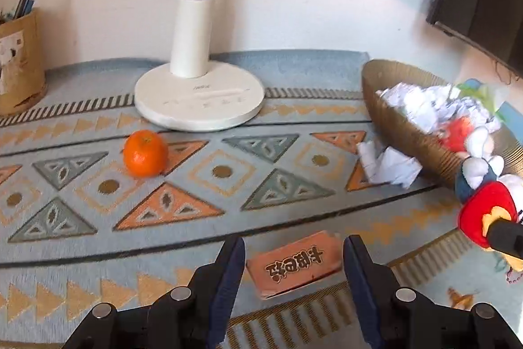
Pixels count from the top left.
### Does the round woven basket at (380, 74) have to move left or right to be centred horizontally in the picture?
Left.

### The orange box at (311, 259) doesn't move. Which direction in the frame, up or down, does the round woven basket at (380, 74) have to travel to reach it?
Down.

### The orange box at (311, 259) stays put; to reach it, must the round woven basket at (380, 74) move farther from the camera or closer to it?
Closer.

